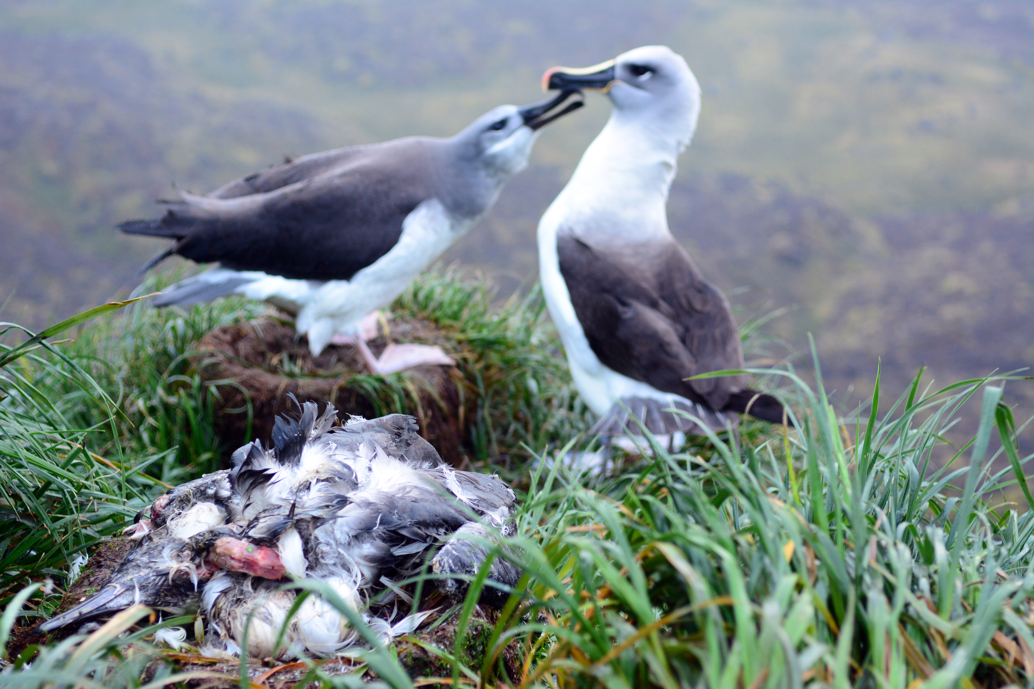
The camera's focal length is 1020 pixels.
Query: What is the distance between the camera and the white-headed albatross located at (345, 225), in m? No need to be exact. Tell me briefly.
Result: Looks like 1.8 m.
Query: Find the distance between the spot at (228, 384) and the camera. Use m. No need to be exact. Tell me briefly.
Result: The depth is 1.8 m.
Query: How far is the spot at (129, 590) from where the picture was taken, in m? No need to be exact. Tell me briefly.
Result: Roughly 1.1 m from the viewpoint.
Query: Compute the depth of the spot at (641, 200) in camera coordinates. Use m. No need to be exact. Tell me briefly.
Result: Somewhere near 1.9 m.
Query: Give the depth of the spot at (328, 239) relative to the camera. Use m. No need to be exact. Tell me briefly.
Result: Close to 1.8 m.
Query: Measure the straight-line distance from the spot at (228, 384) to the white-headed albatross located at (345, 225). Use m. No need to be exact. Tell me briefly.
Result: About 0.3 m.
